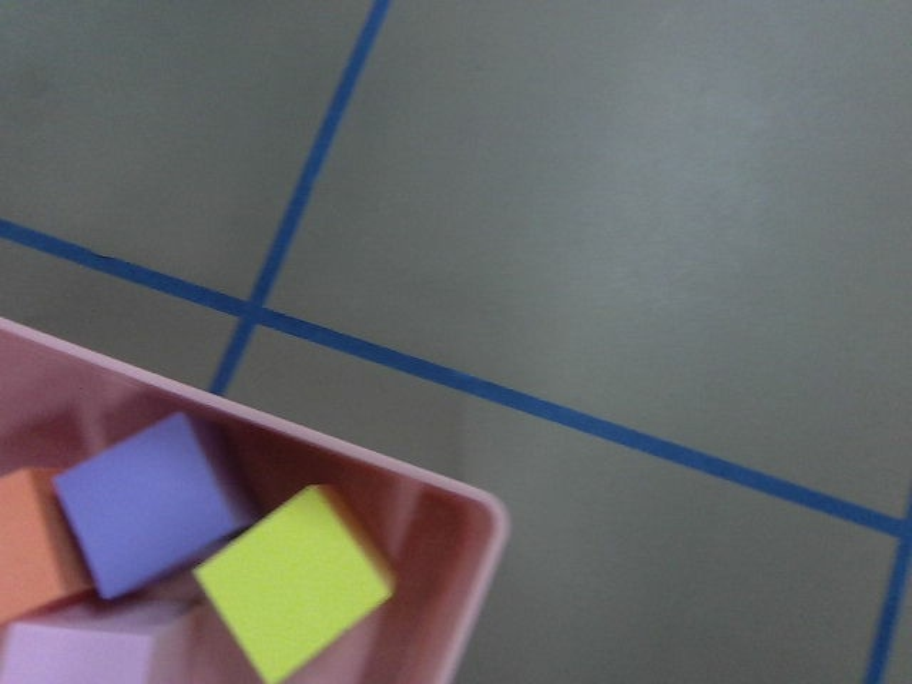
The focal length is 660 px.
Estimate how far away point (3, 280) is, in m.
0.37
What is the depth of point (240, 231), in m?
0.38
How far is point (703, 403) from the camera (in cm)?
37.3
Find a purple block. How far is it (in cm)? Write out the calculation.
Pixel: (150, 505)
Endpoints: (122, 442), (183, 563)
Apparent size = √((183 − 122)² + (563 − 442)²) = 136 px
Physical size ≈ 6.2 cm
Distance = focal length × physical size ÷ apparent size = 660 × 6.2 ÷ 136 = 30.1 cm
